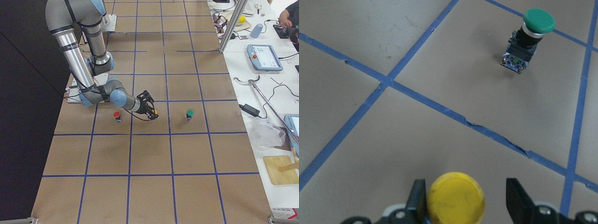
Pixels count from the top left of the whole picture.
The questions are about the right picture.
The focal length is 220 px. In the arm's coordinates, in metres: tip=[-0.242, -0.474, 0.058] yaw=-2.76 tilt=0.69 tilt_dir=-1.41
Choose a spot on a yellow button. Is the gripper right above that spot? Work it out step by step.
Yellow button: at (455, 199)
Going straight down, the gripper lands at: (465, 189)
Offset right in the picture ≈ -0.011 m
Offset up in the picture ≈ -0.009 m
Picture right, in the arm's axes = (cos(yaw), sin(yaw)) = (cos(-2.76), sin(-2.76)) = (-0.928, -0.372)
Picture up, in the arm's axes = (-sin(yaw), cos(yaw)) = (0.372, -0.928)
Move = offset right * picture right + offset up * picture up = -0.011 * (-0.928, -0.372) + (-0.009) * (0.372, -0.928) = (0.007, 0.012) m
Goal = tip + move = (-0.242, -0.474) + (0.007, 0.012) = (-0.235, -0.462) m
Length of the move = sqrt(0.007^2 + 0.012^2) = 0.014 m
Lined up (within 0.02 m)? 0.014 < 0.02, so yes
